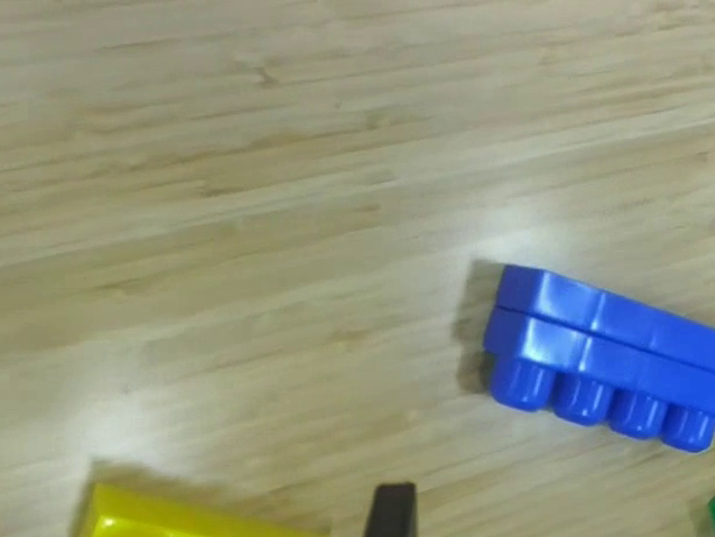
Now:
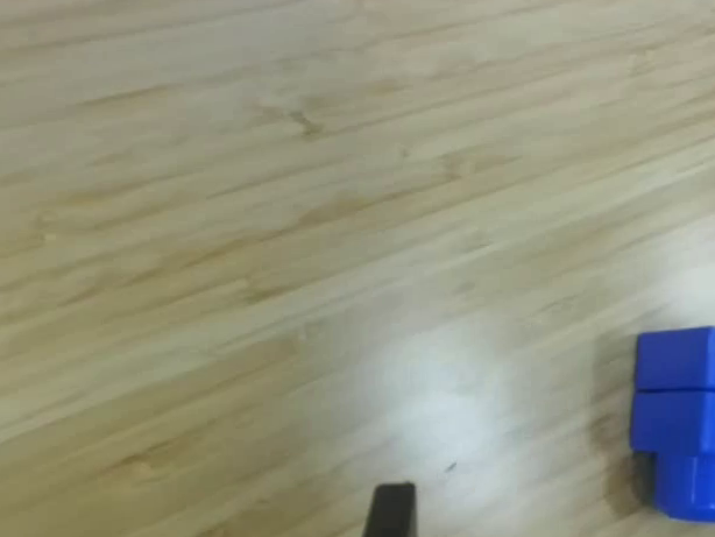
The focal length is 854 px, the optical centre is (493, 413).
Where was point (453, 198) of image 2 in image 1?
[370, 143]
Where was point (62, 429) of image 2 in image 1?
[71, 258]
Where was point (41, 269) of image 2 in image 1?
[70, 153]
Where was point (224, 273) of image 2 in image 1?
[191, 173]
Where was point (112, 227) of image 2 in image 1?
[119, 132]
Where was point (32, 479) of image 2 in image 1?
[48, 286]
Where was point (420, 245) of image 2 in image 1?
[339, 173]
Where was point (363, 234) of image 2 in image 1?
[297, 160]
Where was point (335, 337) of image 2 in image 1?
[265, 229]
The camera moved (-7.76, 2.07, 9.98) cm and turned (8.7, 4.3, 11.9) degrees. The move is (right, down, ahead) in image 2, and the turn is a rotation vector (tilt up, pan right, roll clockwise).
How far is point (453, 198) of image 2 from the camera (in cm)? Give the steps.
Same point in image 1: (370, 143)
Lens distortion: small
Corrected for the turn = (370, 143) rotated by (-8.7, -4.3, -11.9) degrees = (270, 313)
Disparity in x = 270 - 453 = -183 px
Pixels from centre = 270 - 493 = -223 px
Depth = (focal length * move right - pixels from centre * move ahead) / disparity = (854 * (-7.76) - (-223) * 9.98) / (-183) = (-6627.04 - (-2225.54)) / (-183) = -4401.5 / (-183) = 24.1 cm
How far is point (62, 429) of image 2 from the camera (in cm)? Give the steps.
Same point in image 1: (71, 258)
Lens distortion: small
Corrected for the turn = (71, 258) rotated by (-8.7, -4.3, -11.9) degrees = (-18, 484)
Disparity in x = -18 - 62 = -80 px
Pixels from centre = -18 - 493 = -511 px
Depth = (focal length * move right - pixels from centre * move ahead) / disparity = (854 * (-7.76) - (-511) * 9.98) / (-80) = (-6627.04 - (-5099.78)) / (-80) = -1527.26 / (-80) = 19.1 cm
